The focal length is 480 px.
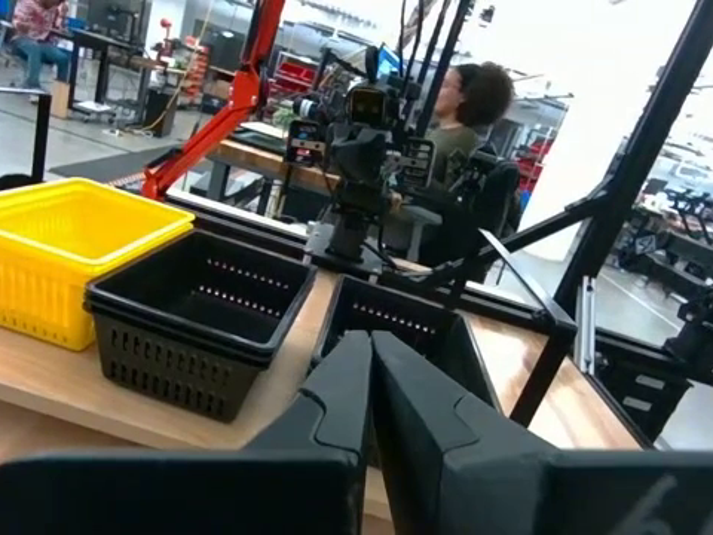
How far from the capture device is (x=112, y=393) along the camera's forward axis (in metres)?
0.29

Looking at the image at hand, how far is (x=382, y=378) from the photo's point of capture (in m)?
0.09

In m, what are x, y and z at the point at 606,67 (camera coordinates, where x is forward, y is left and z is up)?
(4.594, -2.335, 1.868)

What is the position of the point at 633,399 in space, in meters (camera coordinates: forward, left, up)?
(0.819, -0.462, -0.220)

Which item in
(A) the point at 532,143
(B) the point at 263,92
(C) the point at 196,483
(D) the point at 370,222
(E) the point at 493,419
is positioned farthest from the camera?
(A) the point at 532,143

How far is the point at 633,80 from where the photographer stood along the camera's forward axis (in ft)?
14.78

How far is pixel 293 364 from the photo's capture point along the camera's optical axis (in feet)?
1.28

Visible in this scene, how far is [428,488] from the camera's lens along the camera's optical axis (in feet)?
0.22

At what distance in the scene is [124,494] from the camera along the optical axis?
1.29 inches

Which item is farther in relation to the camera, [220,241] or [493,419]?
[220,241]

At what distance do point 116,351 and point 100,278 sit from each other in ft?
0.15

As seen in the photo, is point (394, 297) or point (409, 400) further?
point (394, 297)

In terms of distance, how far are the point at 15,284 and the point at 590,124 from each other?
5.28m

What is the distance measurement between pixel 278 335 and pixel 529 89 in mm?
5325

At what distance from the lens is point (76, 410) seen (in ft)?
0.89

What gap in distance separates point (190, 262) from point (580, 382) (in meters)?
0.53

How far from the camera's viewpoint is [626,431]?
22.00 inches
